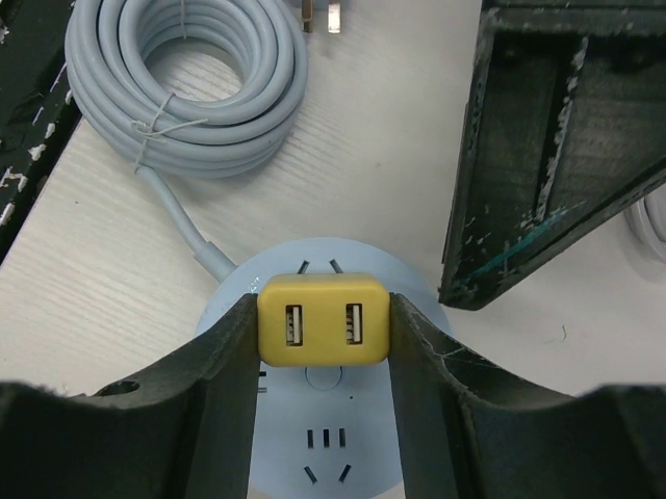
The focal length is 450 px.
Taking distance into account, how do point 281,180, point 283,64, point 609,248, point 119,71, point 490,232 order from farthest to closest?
point 609,248 → point 281,180 → point 283,64 → point 119,71 → point 490,232

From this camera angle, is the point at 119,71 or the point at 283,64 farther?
the point at 283,64

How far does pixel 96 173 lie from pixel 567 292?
285 millimetres

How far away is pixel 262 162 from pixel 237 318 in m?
0.147

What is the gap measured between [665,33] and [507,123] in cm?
3.8

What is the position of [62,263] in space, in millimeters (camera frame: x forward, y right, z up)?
(223, -135, -7)

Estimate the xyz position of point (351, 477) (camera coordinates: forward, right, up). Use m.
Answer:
(0.179, 0.007, -0.091)

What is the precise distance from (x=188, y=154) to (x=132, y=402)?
0.573 ft

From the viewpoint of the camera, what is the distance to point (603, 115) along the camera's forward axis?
0.386ft

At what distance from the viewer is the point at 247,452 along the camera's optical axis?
0.376 ft

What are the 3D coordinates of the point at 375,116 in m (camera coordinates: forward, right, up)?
(0.261, 0.025, 0.077)

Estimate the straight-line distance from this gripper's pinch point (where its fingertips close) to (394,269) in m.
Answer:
0.045

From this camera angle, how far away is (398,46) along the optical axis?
265 millimetres

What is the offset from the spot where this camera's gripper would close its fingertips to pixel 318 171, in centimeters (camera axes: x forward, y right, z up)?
(10.4, -0.5, 6.1)

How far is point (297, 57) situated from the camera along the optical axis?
22.6cm

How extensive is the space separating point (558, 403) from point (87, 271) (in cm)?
23.4

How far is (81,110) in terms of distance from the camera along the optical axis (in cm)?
20.7

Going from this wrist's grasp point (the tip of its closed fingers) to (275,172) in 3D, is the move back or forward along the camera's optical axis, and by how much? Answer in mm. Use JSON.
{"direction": "forward", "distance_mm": 98}

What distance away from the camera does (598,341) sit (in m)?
0.291

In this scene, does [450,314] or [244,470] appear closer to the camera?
[244,470]

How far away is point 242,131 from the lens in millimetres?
216

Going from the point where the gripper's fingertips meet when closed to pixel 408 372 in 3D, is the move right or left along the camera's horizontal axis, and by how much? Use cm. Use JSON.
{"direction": "right", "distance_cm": 2.1}

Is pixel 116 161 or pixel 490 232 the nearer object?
pixel 490 232

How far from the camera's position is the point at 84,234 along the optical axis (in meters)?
0.226

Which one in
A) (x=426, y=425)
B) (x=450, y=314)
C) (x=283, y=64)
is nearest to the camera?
(x=426, y=425)

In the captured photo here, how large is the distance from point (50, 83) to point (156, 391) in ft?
0.714

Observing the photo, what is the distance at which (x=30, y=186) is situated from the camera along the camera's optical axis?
0.221 metres
